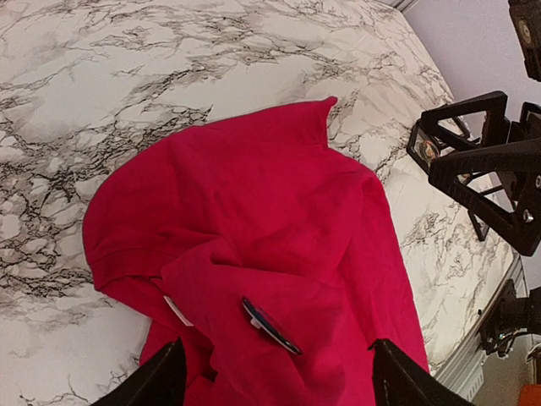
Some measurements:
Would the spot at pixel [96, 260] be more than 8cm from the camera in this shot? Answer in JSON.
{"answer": true}
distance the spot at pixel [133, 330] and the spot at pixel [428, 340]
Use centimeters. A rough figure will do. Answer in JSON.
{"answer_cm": 36}
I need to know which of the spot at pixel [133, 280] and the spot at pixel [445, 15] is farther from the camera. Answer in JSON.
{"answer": "spot at pixel [445, 15]"}
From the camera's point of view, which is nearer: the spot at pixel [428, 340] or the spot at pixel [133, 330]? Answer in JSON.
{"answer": "spot at pixel [133, 330]"}
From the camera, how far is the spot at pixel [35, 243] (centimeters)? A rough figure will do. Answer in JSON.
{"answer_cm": 18}
